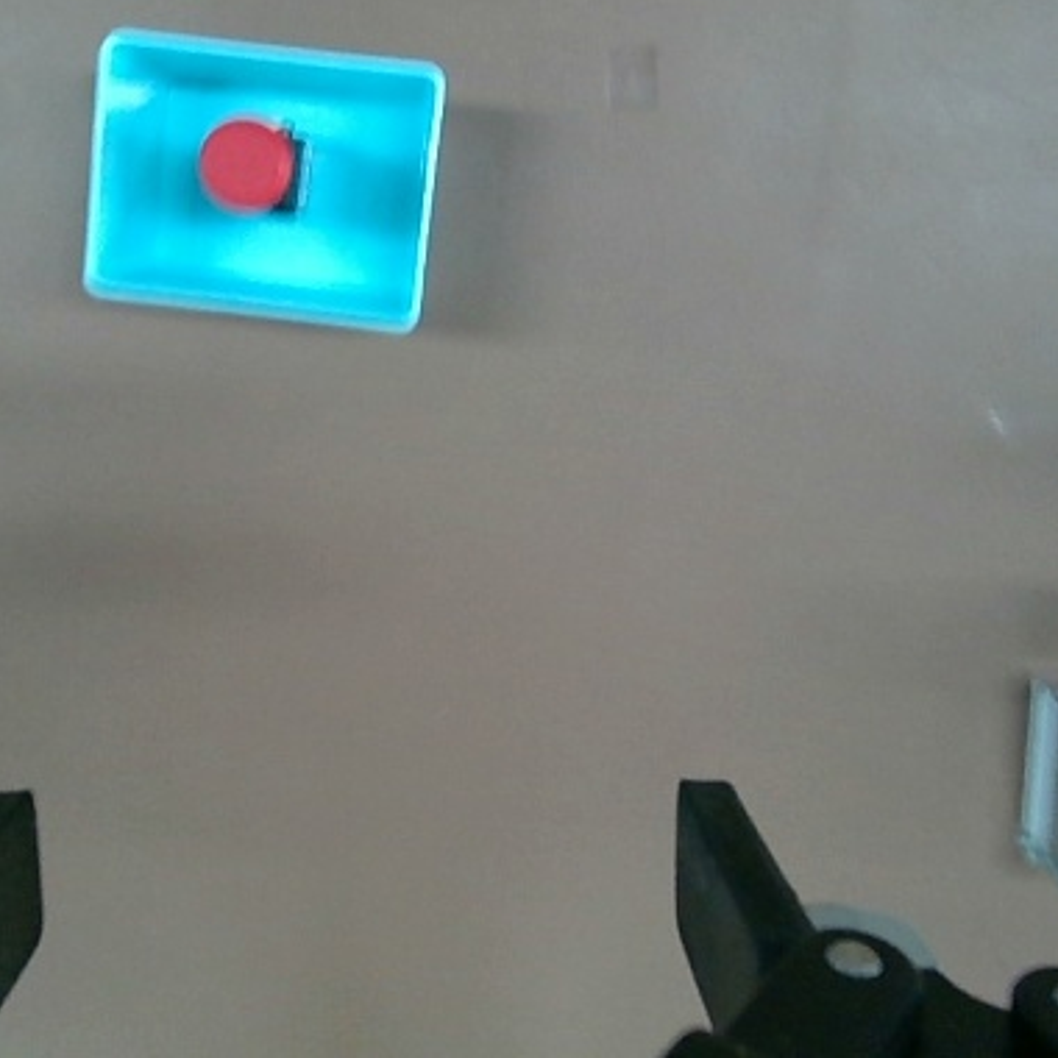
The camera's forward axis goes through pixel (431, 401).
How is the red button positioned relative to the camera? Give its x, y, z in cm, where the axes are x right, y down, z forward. (-7.4, -9.5, 43.4)
